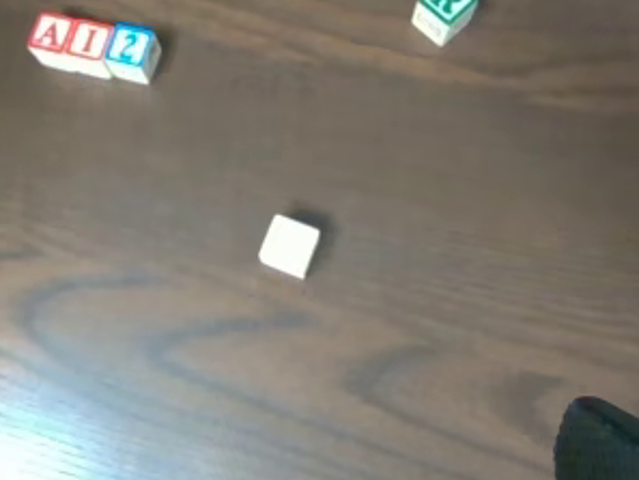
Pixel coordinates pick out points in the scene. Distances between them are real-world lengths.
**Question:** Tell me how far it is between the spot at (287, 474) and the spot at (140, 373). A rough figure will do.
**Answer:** approx. 11 centimeters

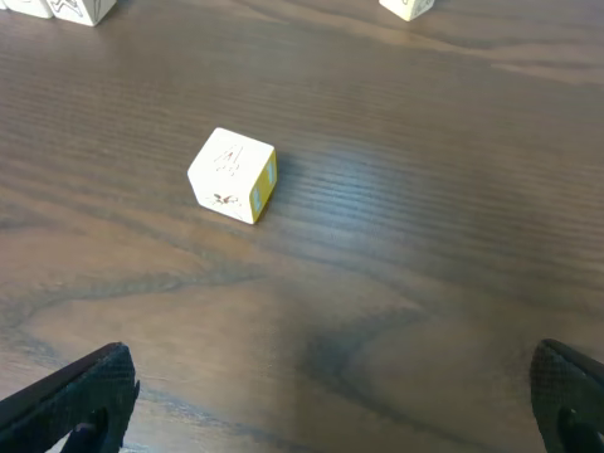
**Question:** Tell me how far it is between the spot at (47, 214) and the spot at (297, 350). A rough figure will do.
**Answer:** approx. 14 centimeters

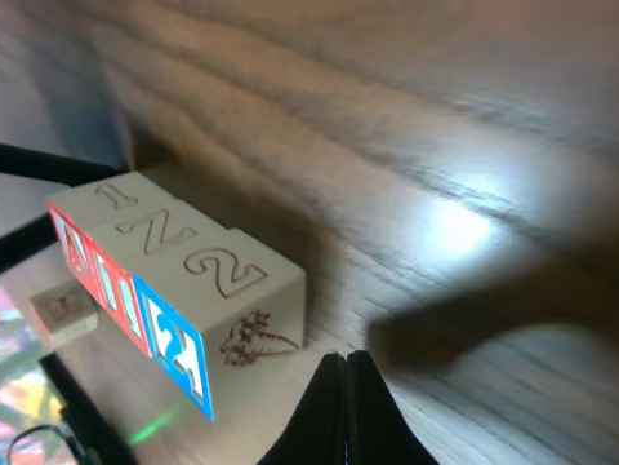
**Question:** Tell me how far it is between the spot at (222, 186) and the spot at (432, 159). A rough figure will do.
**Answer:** approx. 7 centimeters

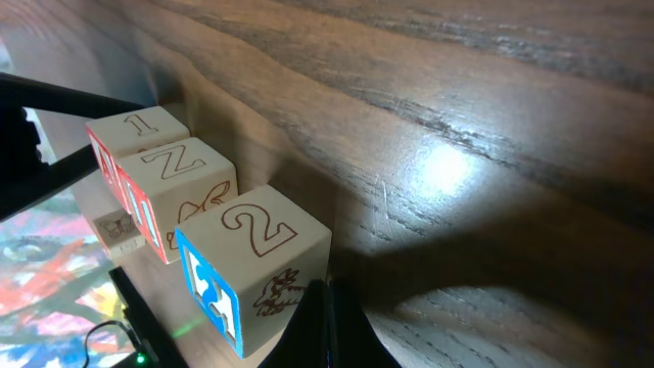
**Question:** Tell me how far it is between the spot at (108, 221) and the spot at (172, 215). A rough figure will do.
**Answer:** approx. 22 centimeters

